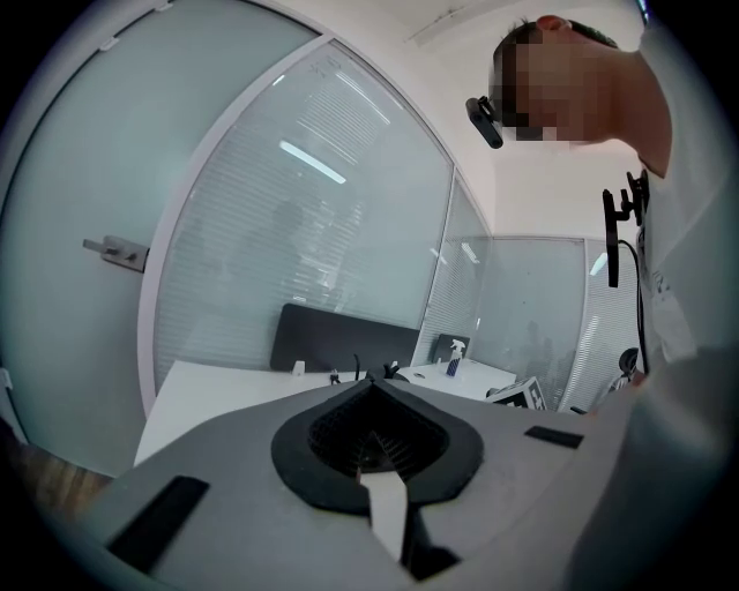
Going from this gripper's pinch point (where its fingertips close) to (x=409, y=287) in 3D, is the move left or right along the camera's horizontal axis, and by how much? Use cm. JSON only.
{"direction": "right", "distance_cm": 21.0}

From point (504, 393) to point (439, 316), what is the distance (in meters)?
1.098

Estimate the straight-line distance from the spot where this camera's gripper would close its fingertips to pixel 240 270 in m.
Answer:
0.543

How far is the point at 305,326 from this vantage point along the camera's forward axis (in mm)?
582

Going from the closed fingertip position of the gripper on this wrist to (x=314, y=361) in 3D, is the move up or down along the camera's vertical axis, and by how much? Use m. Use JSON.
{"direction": "down", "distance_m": 0.203}

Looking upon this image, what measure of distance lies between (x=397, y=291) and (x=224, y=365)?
0.811 m

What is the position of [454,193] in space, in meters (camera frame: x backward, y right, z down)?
(-1.218, 0.677, -0.825)

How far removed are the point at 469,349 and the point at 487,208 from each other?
1.768 m

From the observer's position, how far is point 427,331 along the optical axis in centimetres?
117.3

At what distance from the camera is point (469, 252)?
1512 mm

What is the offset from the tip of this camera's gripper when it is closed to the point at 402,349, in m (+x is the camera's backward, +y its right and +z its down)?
(-0.850, 0.172, 0.258)

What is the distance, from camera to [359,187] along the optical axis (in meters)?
0.676

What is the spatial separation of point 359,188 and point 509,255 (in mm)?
2123

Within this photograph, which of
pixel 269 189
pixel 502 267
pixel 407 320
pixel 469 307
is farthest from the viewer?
pixel 502 267

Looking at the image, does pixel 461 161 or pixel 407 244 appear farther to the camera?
pixel 461 161

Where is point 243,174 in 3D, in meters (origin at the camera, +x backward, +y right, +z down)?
(-0.402, -0.394, -0.370)

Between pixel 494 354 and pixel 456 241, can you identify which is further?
pixel 494 354

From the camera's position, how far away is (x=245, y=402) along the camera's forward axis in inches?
13.53

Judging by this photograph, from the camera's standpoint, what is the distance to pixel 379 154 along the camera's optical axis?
71.1cm

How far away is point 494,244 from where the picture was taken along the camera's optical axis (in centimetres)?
197.5

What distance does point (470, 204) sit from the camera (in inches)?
57.65

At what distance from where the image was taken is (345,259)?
2.251ft

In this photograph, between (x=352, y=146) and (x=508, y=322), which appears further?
(x=508, y=322)

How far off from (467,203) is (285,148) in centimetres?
155.3

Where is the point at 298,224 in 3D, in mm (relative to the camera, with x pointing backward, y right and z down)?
(-546, -247, -241)

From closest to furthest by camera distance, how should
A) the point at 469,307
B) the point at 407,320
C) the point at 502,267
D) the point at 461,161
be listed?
1. the point at 407,320
2. the point at 461,161
3. the point at 469,307
4. the point at 502,267

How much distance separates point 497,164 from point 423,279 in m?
2.839
